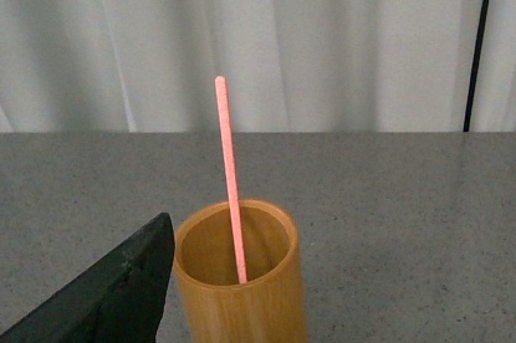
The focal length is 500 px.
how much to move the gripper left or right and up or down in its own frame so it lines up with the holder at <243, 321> 2.2 inches to the left, 6.8 inches down.
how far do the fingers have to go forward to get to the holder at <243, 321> 4.3 inches.
